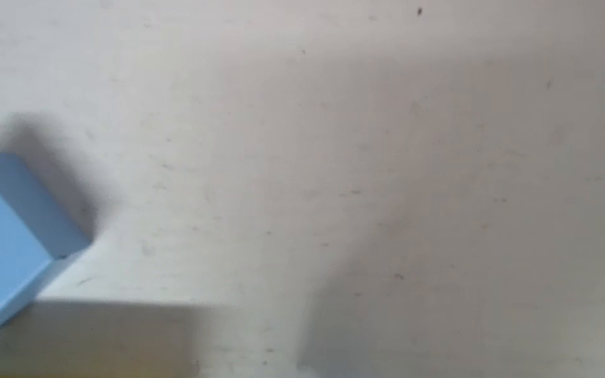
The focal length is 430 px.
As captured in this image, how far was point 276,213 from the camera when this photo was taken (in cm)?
11.1

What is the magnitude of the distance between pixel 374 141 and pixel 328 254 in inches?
1.15

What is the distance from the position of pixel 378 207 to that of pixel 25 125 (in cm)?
8.9

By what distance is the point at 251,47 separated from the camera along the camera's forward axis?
0.354 feet

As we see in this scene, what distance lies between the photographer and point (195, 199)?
11.2 centimetres

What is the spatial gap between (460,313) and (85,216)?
9.7 centimetres

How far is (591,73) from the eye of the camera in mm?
103

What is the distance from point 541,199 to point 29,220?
0.121 m

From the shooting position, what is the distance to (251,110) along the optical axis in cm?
10.9

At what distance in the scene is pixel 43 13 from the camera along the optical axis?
110mm

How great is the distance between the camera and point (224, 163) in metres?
0.111

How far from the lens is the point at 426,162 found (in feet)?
0.354

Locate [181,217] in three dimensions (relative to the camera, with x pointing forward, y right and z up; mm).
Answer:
(113, -30, -6)

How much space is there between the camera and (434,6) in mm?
104

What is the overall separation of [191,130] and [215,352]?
0.053 meters

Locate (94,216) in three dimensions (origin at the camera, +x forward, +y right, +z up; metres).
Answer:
(0.114, -0.051, -0.006)

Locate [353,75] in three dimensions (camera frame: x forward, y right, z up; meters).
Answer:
(0.107, 0.013, 0.027)

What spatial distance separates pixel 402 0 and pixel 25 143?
98 mm
